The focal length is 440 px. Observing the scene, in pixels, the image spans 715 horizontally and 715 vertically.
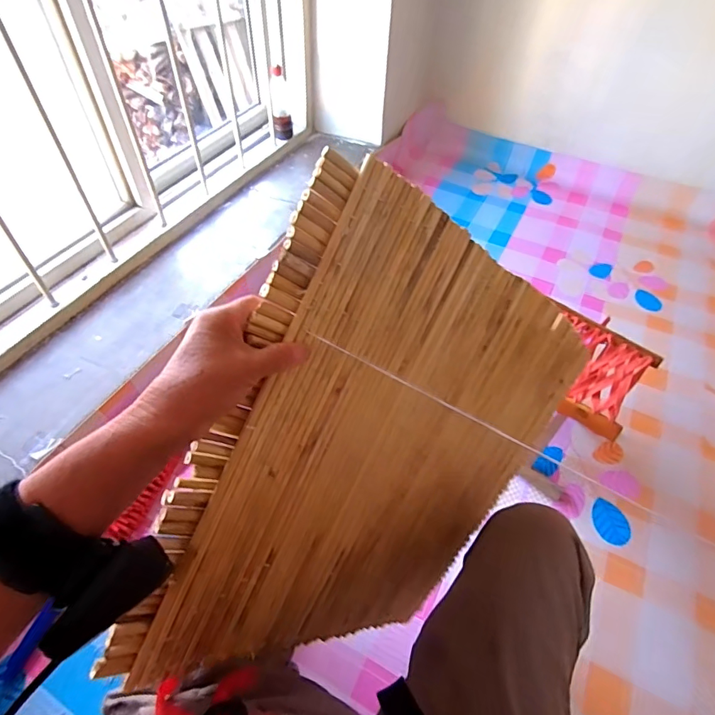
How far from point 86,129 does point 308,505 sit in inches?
37.83

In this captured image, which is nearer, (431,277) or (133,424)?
(133,424)

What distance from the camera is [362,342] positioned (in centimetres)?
38.1

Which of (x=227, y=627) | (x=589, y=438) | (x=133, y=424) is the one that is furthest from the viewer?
(x=589, y=438)

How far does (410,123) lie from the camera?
1.668 meters

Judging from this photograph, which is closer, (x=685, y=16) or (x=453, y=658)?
(x=453, y=658)

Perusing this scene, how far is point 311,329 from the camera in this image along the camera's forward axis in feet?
1.145

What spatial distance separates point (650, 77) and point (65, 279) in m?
1.709

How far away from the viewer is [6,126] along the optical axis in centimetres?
73.0

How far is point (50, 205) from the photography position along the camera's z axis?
873 millimetres

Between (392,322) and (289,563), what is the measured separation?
24.3 cm

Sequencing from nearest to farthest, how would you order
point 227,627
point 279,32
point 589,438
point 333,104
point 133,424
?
1. point 133,424
2. point 227,627
3. point 589,438
4. point 279,32
5. point 333,104

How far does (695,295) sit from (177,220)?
4.617 feet

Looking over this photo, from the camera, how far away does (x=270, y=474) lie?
36.7 centimetres

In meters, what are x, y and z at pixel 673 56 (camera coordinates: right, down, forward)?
(0.925, -0.881, 1.300)

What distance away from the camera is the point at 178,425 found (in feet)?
0.904

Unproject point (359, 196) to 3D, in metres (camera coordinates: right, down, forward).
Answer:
(0.002, -0.122, 0.338)

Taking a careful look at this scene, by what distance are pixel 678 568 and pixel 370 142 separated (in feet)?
4.381

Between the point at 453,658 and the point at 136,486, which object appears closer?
the point at 136,486

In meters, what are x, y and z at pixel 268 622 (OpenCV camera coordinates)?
(-0.084, 0.252, 0.422)

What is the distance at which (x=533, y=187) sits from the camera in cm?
151.6

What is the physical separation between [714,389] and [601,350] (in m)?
0.468

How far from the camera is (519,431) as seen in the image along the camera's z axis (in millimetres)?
579
